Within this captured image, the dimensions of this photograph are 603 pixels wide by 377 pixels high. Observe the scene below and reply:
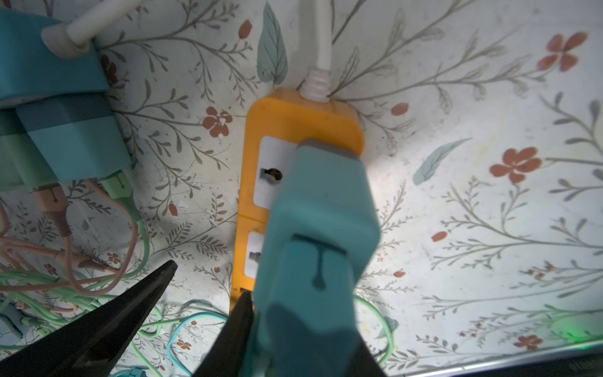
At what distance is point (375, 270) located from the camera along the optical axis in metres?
0.151

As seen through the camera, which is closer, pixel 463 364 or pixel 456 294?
pixel 456 294

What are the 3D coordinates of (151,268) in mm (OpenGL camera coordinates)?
(-134, -74, -201)

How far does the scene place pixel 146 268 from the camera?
0.203 metres

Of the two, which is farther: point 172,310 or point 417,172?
point 172,310

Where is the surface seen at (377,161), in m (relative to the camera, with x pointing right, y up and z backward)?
(0.049, 0.012, -0.121)

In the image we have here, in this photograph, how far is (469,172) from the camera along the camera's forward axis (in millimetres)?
114

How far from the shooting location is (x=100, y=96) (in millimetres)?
133

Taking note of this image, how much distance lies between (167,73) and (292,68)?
0.250ft

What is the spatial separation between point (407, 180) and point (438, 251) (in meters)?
0.052

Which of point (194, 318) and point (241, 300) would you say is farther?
point (194, 318)

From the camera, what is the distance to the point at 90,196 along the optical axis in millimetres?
180

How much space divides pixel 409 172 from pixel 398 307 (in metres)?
0.102

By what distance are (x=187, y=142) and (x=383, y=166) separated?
12.5 cm

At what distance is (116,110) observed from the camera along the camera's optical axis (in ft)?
0.466

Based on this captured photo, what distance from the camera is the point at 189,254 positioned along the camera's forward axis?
0.601 feet

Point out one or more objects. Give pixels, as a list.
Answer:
- white lead [321, 42]

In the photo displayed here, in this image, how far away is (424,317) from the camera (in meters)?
0.159
